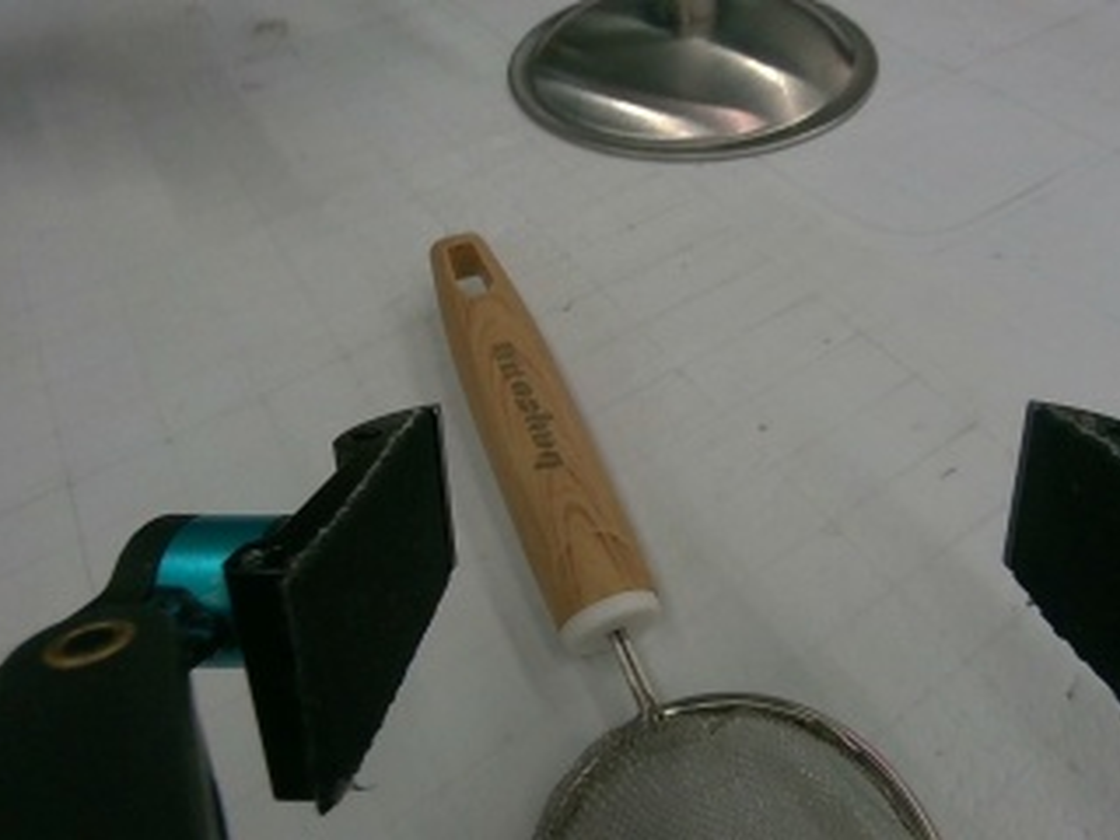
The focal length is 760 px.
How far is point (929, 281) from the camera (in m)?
0.221
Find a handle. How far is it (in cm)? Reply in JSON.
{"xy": [572, 519], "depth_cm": 15.3}
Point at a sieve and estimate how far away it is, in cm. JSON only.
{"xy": [726, 764], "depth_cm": 13.9}
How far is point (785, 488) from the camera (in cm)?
17.8
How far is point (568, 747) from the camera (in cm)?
14.4
